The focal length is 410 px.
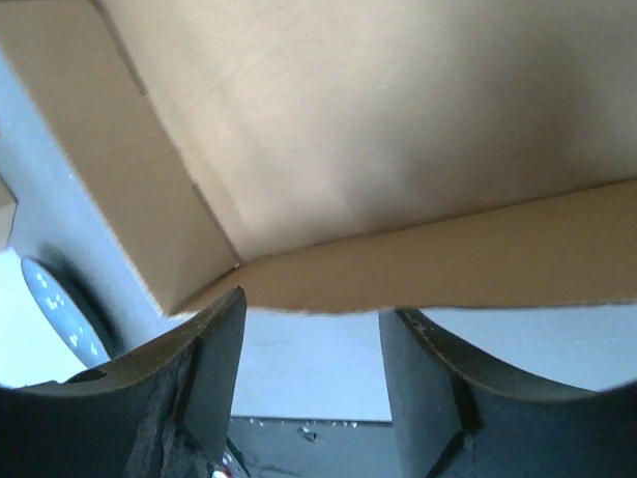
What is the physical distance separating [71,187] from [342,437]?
339 millimetres

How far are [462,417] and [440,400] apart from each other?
0.012 metres

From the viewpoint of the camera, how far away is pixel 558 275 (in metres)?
0.102

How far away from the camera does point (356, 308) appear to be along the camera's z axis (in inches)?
5.42

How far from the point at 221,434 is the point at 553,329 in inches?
5.11

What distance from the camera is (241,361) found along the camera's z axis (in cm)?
34.3

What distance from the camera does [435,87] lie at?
14.3 centimetres

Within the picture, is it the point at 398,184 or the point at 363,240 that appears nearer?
the point at 398,184

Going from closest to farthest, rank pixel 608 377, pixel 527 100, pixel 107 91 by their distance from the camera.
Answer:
pixel 527 100
pixel 608 377
pixel 107 91

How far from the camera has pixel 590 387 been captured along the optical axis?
0.159 metres

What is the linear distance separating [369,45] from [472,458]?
0.139 metres

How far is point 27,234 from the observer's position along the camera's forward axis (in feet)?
1.924

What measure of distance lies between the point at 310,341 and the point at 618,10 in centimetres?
22.2

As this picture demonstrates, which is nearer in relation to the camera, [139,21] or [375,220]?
[375,220]

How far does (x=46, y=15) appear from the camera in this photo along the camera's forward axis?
0.214 metres

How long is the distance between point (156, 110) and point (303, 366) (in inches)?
7.67

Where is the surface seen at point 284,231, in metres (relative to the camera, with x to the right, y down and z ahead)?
(-0.019, -0.004, 0.230)

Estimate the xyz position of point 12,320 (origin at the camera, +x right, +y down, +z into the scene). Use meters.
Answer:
(-0.526, 0.141, 0.694)

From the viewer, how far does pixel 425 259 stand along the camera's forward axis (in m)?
0.145

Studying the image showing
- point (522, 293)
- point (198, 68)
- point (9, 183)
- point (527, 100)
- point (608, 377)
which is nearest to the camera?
point (522, 293)

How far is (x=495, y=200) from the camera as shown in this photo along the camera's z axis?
0.149 metres

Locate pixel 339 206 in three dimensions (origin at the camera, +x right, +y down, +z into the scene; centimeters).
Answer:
(1.0, -1.5, 19.7)

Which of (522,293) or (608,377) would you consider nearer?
(522,293)
